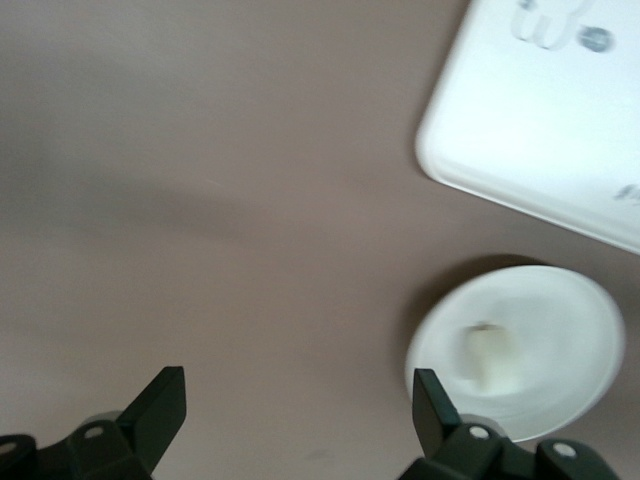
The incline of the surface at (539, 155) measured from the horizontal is 2 degrees.
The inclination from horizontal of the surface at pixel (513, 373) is 28 degrees.
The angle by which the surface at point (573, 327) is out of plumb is 82 degrees.
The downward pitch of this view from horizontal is 72 degrees.
